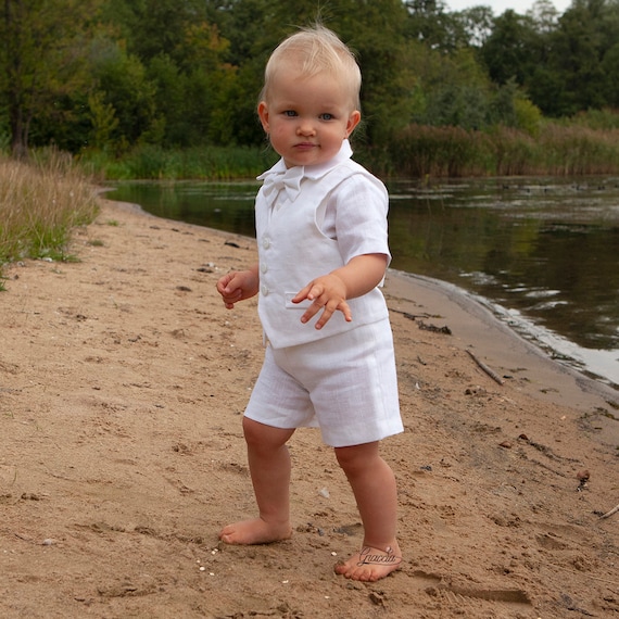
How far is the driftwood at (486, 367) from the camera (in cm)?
602.9
